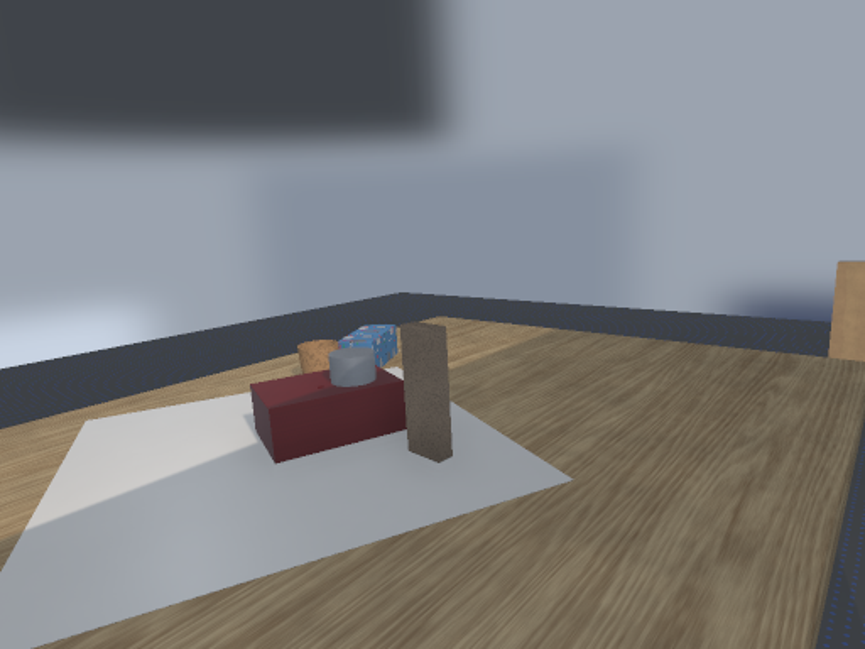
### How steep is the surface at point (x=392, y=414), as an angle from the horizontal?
90°.

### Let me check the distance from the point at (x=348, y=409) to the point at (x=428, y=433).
8.4 centimetres.

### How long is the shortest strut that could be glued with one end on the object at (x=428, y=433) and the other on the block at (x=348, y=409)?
4.1 centimetres.

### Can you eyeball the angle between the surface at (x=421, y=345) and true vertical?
0°.

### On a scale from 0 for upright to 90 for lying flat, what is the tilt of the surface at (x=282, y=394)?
90°.

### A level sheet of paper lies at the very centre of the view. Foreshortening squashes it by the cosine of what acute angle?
79°.

